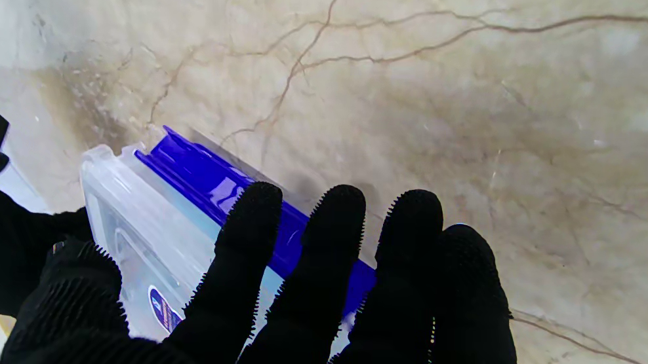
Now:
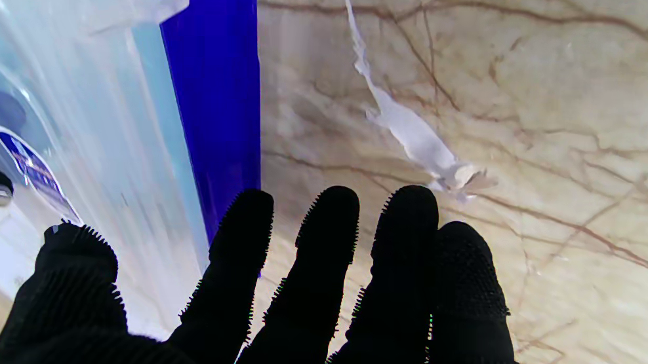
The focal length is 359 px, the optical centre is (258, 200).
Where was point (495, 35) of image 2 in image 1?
[548, 345]
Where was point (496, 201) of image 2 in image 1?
out of view
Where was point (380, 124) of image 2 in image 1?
out of view
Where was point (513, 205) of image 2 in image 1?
out of view
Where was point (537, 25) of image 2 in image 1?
[578, 348]
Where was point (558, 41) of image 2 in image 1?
[596, 363]
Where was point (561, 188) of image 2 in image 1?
out of view
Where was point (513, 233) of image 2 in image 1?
out of view
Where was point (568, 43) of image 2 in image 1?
out of view
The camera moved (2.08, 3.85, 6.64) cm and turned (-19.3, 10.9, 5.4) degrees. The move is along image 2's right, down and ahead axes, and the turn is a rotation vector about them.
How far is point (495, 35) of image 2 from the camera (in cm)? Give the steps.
In image 1: (548, 345)
Lens distortion: small
Corrected for the turn = (548, 345) rotated by (19.3, -10.9, -5.4) degrees = (442, 188)
Disparity in y = 188 - 35 = 153 px
Pixels from centre = 188 - 200 = -12 px
Depth = (focal length · move down - pixels from centre · move ahead) / disparity = (359 · 3.85 - (-12) · 6.64) / 153 = (1382.15 - (-79.68)) / 153 = 1461.83 / 153 = 9.6 cm
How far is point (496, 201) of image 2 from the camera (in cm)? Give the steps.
In image 1: out of view, so can't triangulate
Depth ≈ 12.3 cm
